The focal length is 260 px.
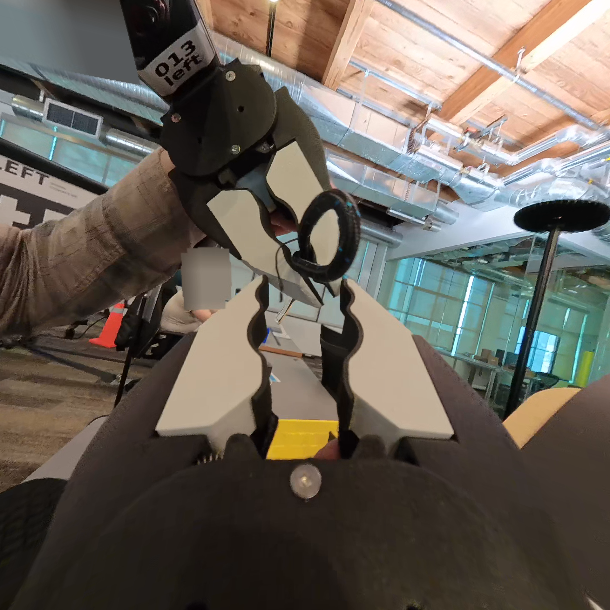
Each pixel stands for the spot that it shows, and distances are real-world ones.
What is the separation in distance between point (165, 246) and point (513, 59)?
2.981 meters

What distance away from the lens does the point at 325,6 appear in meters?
2.079

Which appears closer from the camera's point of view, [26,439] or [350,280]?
[350,280]

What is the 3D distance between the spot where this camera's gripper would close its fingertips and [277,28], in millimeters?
3357

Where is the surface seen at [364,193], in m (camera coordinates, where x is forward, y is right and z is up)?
(3.503, 0.811, 1.529)

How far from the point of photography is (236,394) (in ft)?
0.232

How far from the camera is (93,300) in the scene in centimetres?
26.5

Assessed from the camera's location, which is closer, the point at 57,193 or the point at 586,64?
the point at 57,193

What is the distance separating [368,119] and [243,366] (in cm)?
314.3

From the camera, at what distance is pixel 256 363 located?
0.263 ft

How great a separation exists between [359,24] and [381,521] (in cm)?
283.1

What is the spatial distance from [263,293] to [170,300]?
91.82 inches

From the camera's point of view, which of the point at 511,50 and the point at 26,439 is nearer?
the point at 26,439

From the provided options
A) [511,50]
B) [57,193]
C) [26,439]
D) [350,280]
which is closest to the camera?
[350,280]

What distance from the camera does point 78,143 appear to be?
13.356ft

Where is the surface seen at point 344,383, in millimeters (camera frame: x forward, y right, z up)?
(75, 12, -23)

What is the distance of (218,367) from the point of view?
0.078 m

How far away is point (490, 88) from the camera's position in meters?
2.106

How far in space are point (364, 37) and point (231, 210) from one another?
313.9 cm

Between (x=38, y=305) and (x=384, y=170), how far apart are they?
157.90 inches

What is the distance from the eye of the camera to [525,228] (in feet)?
5.429

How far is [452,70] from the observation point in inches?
91.35

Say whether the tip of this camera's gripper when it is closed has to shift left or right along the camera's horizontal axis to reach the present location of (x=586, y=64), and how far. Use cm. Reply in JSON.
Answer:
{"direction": "right", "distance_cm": 223.6}

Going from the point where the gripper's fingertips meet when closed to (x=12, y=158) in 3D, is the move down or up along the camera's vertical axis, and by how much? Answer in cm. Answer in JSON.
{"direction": "up", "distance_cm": 23.5}

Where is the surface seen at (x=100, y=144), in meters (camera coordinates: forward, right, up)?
(3.875, -3.090, 2.436)

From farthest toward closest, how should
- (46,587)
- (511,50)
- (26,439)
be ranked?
(511,50) > (26,439) > (46,587)

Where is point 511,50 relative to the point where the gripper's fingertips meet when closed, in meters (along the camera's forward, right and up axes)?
(1.801, 1.572, 1.924)
